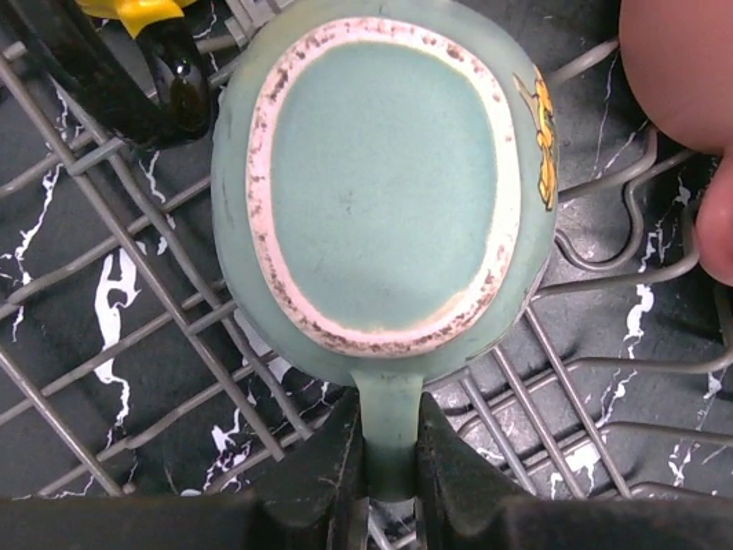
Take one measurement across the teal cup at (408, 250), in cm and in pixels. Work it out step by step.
Actual span ≈ 6.9 cm
Edges: (217, 250), (551, 250)
Apparent span = 551 − 217 = 334 px
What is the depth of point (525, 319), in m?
0.189
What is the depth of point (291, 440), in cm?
19.2
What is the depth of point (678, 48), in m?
0.134
